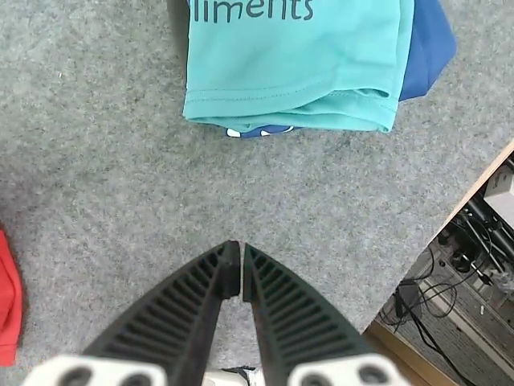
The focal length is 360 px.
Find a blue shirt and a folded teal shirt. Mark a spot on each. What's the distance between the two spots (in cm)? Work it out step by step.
Blue shirt: pixel (430, 39), depth ≈ 21.6 cm
Folded teal shirt: pixel (296, 64), depth ≈ 22.0 cm
Gap in the image plane ≈ 8.0 cm
Depth gap = 22.0 − 21.6 = 0.4 cm
Total distance = √(gap in the image plane² + depth gap²) = √(8.0² + 0.4²) = 8.0 cm
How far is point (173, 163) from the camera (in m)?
0.272
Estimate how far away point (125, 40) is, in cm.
26.7
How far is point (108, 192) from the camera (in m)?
0.266
